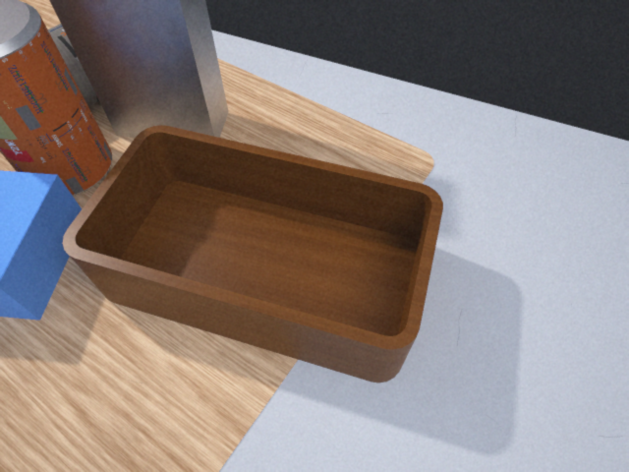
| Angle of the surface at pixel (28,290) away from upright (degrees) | 0 |
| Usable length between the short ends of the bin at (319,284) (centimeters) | 19.0 |
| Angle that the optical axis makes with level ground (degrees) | 56 |
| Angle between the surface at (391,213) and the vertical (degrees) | 0 |
